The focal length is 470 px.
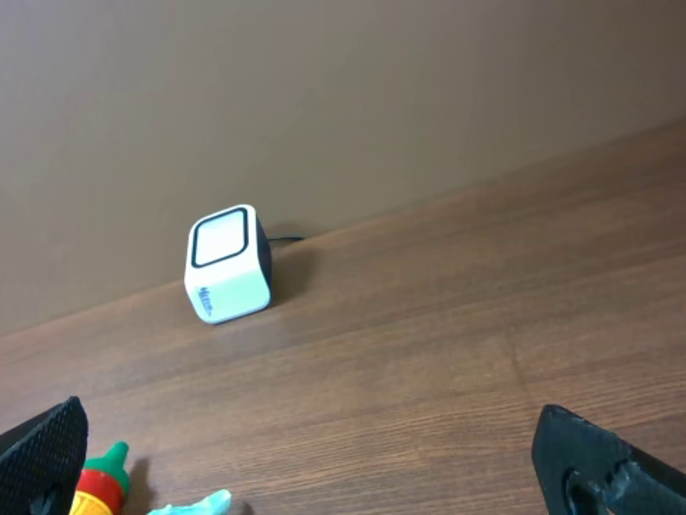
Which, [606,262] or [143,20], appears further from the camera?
[143,20]

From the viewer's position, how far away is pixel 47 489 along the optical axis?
0.079 metres

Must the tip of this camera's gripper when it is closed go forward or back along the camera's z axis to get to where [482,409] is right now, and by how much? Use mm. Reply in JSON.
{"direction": "forward", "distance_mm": 214}

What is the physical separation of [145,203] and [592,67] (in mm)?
577

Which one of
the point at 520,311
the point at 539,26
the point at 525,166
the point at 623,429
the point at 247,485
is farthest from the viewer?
the point at 525,166

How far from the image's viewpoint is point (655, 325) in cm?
32.5

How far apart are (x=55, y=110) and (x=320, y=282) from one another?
1.308 feet

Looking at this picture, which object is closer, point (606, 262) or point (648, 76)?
point (606, 262)

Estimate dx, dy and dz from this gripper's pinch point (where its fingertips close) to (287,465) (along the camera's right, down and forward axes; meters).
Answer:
(-0.032, 0.110, 0.225)

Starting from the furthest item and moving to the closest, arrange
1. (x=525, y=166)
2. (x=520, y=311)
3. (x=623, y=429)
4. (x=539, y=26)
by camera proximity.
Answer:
(x=525, y=166) > (x=539, y=26) > (x=520, y=311) > (x=623, y=429)

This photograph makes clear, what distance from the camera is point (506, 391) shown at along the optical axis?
0.316m

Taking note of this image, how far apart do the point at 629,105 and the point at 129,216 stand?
649 mm

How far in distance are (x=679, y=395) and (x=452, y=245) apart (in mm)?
254

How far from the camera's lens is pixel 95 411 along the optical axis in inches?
17.75

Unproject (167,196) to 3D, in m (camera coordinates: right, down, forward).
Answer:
(-0.237, -0.082, 0.611)

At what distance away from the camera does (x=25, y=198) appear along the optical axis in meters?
0.608

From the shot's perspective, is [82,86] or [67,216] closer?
[82,86]

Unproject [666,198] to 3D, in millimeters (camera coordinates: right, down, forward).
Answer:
(300, -55, 449)

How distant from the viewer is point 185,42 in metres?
0.520

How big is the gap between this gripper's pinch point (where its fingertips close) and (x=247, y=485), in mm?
258

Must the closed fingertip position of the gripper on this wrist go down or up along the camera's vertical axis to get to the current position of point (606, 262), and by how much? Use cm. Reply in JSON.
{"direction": "up", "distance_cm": 3.0}

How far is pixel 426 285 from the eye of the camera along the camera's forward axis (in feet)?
1.485

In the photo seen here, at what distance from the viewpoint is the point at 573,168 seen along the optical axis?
562 millimetres

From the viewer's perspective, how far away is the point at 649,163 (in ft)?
1.676

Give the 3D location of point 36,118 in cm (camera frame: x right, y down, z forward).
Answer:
(-38.9, -17.7, 55.7)

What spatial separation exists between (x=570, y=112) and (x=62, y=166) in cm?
64.7

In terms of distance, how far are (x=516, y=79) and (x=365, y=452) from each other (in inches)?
17.92
